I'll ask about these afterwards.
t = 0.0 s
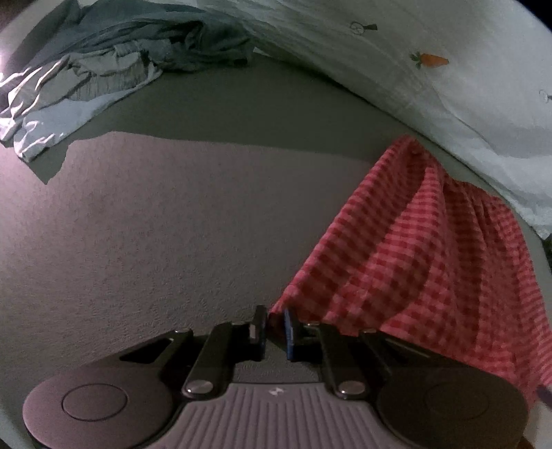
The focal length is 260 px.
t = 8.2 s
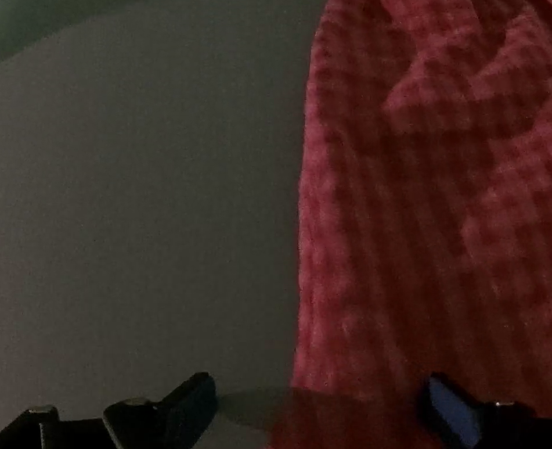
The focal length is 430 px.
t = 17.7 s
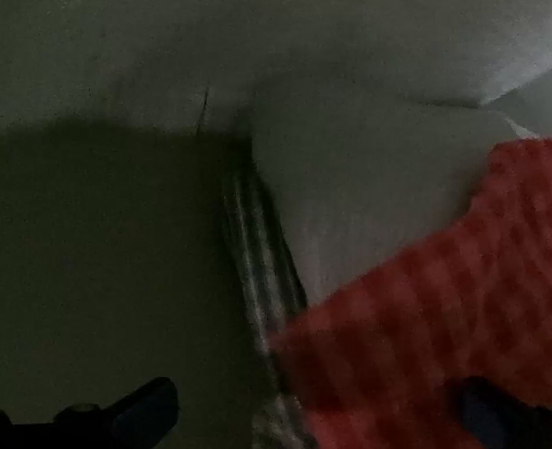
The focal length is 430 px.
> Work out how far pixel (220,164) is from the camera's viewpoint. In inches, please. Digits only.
11.8
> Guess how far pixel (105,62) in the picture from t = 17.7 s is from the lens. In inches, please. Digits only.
10.2
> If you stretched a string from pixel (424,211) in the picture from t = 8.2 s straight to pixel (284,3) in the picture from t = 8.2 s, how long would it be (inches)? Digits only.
7.3
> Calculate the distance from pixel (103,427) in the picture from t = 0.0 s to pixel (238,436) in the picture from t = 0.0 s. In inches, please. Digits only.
1.2
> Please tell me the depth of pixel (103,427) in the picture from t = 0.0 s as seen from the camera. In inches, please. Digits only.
1.4
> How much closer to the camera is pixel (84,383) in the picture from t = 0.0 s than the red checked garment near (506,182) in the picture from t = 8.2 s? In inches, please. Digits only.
5.0
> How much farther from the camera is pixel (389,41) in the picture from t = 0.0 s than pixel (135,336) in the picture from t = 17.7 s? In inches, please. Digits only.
4.4
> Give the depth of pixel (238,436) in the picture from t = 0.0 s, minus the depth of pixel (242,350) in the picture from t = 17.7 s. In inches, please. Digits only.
-7.5
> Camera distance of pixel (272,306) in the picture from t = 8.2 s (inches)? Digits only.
6.9
